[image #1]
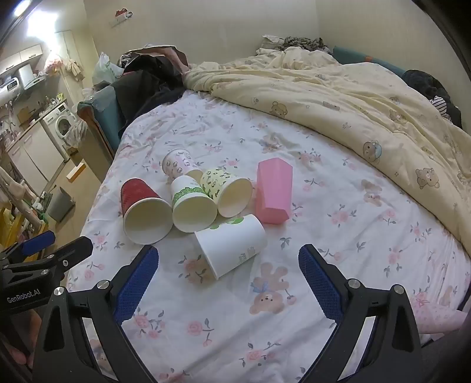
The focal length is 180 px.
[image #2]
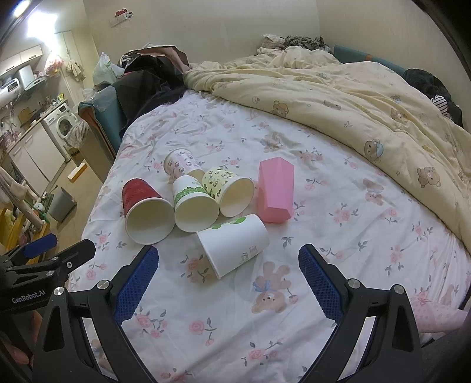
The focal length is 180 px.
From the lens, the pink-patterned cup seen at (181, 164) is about 33.1 centimetres away.
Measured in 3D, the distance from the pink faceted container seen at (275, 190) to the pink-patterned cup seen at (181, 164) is 17.9 centimetres.
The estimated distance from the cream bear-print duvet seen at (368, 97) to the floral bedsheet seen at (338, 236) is 51.7 centimetres.
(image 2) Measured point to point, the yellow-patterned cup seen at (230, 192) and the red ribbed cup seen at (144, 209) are 13.4 centimetres apart.
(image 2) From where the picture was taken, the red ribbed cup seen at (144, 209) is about 25.7 centimetres away.
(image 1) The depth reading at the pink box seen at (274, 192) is 26.8 centimetres.
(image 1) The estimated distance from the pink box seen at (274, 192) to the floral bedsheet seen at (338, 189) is 14.2 centimetres.
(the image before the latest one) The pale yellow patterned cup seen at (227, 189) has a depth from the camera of 26.6 centimetres.
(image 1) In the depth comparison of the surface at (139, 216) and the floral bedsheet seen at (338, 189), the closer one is the surface at (139, 216).
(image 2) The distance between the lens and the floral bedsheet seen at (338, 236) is 24.2 centimetres.
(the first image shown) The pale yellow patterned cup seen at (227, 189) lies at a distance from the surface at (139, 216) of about 14.2 centimetres.
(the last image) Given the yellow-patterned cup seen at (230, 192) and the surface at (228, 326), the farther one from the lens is the yellow-patterned cup seen at (230, 192).
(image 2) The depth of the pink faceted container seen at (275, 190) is 26.8 centimetres.
